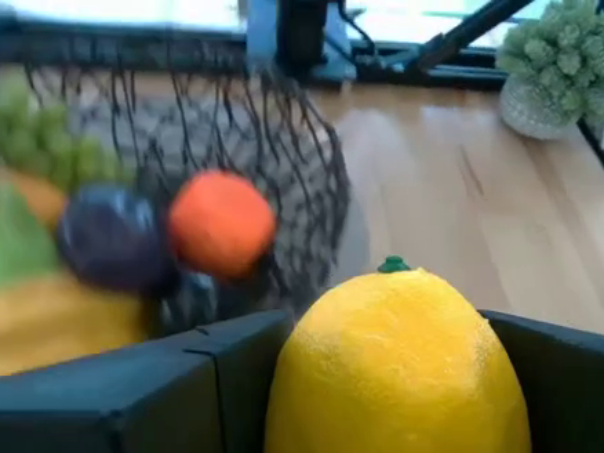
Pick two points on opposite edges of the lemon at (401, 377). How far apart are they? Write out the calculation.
Actual size ≈ 4.6 cm
Edge pixels: (275, 377), (516, 377)
Apparent size = 516 - 275 = 241 px
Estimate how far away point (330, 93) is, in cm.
53.5
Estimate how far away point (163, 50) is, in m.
0.502
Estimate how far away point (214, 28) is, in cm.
55.5
